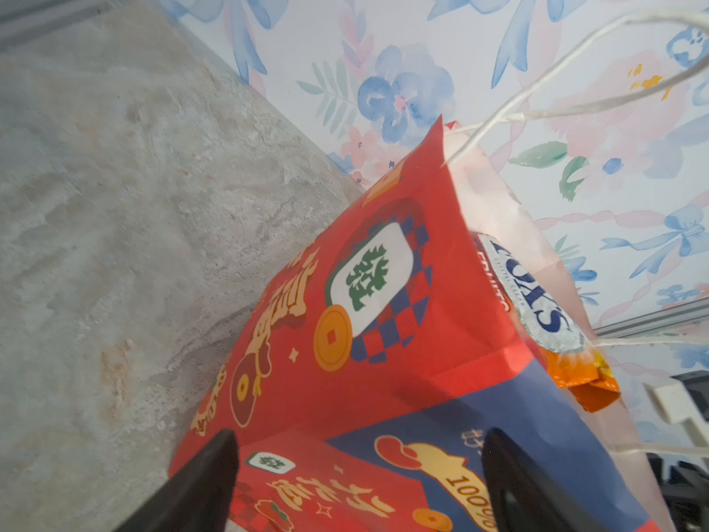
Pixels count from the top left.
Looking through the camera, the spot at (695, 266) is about 0.623 m away.
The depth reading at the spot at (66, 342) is 0.219 m.
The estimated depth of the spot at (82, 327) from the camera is 0.228 m.
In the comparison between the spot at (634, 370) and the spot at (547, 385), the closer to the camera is the spot at (547, 385).
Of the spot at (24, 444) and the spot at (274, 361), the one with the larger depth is the spot at (24, 444).
